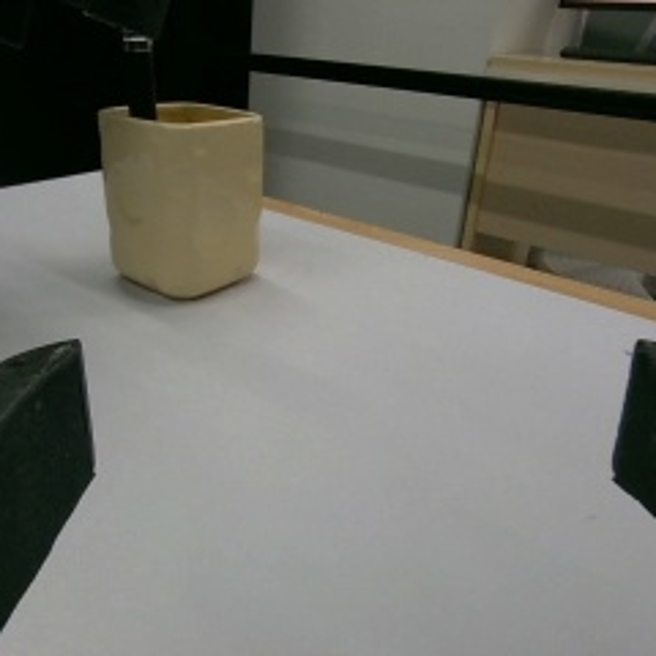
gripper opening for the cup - 9.8 centimetres
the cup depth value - 35.0 centimetres
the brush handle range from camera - 36.6 centimetres
